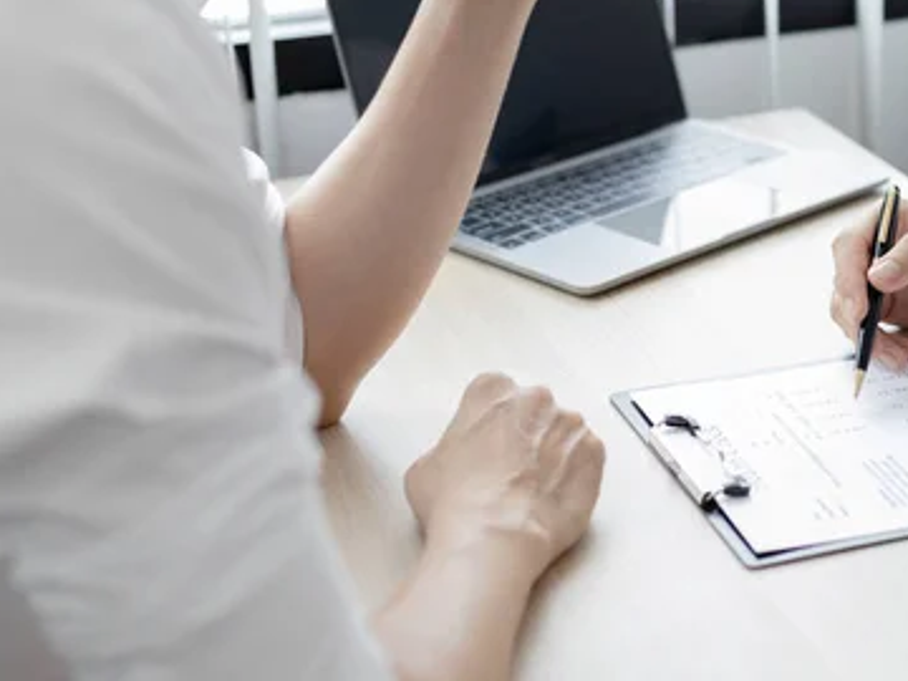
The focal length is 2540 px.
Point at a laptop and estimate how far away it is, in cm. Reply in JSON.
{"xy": [581, 117], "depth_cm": 174.0}
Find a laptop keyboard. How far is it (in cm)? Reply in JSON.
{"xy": [609, 185], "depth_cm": 168.4}
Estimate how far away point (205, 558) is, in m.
0.937
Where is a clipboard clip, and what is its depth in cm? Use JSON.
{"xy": [727, 470], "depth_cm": 129.7}
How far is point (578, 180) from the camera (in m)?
1.695
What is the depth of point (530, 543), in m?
1.221
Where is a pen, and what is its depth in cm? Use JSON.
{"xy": [873, 293], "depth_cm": 141.9}
